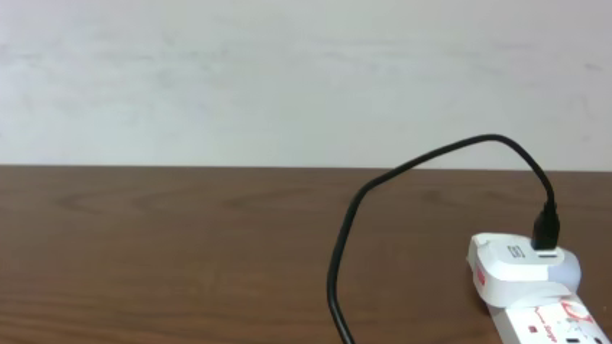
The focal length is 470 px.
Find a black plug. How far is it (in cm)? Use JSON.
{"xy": [546, 233], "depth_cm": 33.9}
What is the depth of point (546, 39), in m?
0.535
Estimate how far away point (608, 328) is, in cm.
34.8
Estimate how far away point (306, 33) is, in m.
0.541
